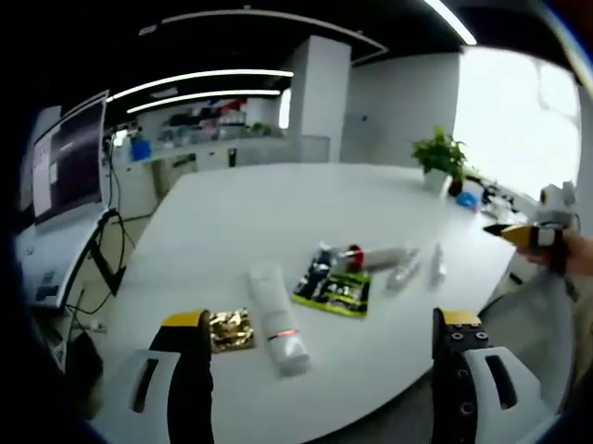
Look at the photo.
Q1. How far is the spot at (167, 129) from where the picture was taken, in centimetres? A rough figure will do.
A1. 356

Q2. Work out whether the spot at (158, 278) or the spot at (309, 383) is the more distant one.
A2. spot at (158, 278)

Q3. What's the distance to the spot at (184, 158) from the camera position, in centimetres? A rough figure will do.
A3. 334

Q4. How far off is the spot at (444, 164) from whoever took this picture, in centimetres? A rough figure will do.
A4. 84

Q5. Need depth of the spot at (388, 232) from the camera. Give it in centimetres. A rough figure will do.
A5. 50

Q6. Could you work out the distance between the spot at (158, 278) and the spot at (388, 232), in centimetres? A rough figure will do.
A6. 54

